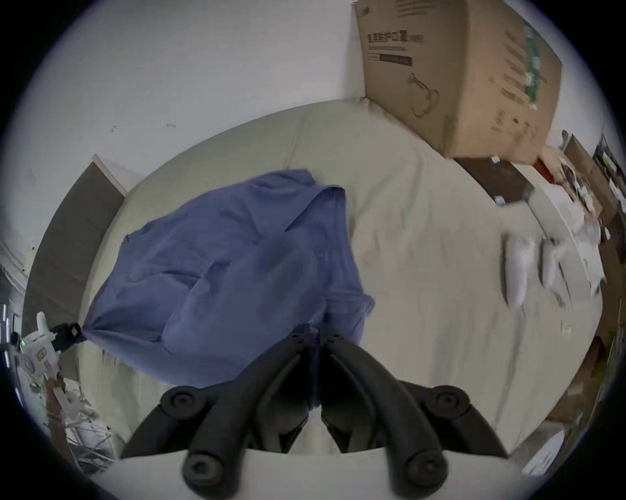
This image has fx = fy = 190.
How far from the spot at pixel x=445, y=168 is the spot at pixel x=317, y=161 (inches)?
11.1

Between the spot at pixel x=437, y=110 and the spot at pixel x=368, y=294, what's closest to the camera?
spot at pixel x=368, y=294

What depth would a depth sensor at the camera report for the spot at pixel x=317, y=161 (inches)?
14.5

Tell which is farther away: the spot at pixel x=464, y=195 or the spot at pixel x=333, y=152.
spot at pixel x=333, y=152

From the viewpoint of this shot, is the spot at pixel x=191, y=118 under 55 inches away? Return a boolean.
True

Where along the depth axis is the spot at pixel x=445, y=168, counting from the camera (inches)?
12.0

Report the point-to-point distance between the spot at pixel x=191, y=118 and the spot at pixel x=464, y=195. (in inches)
41.0

